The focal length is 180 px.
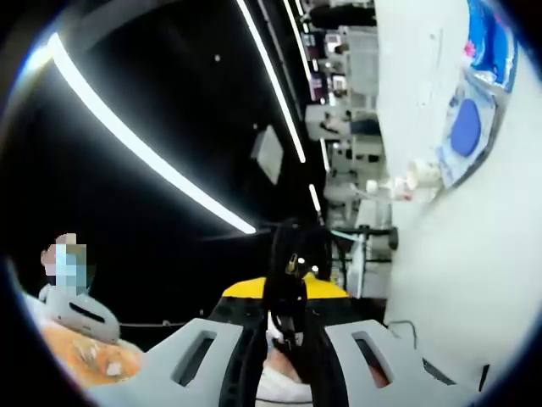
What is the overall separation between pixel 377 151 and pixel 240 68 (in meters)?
3.486

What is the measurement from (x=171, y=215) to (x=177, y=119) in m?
1.270

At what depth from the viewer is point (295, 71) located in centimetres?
419.5

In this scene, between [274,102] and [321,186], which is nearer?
[274,102]

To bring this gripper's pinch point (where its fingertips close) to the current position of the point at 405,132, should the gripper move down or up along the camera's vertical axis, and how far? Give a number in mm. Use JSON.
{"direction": "up", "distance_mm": 294}

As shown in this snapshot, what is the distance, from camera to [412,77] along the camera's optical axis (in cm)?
33.3

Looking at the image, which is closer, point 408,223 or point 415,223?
point 415,223

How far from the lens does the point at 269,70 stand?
3.206 m

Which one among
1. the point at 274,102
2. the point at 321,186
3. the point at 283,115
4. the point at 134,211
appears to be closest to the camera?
the point at 134,211

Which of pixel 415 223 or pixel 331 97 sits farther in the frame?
pixel 331 97

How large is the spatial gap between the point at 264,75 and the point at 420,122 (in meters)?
3.853

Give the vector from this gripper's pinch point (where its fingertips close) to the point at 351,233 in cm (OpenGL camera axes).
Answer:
(30.2, -9.8, -61.8)

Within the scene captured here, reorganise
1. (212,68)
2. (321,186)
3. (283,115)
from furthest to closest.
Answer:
(321,186), (283,115), (212,68)

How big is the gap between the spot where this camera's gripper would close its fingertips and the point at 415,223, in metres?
0.494

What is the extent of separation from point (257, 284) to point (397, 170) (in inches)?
30.20

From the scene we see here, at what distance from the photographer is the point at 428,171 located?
0.882 ft

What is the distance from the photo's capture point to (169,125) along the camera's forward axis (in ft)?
6.055

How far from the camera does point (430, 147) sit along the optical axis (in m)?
0.320

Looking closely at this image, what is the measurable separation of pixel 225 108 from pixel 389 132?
262.8cm

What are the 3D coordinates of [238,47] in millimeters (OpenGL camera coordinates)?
(-792, 2849, -2426)

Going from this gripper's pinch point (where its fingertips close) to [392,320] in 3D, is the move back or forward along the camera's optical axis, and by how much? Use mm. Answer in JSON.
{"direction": "forward", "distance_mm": 290}

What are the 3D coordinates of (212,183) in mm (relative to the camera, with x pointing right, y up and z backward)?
(-1044, 239, -2648)

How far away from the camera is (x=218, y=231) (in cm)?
275.7

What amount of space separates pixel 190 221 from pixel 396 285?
2.472 metres

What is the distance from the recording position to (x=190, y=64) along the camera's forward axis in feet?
5.891

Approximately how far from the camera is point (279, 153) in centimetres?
377.8

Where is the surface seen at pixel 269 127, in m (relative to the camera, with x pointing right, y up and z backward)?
(-0.210, 1.415, -3.371)
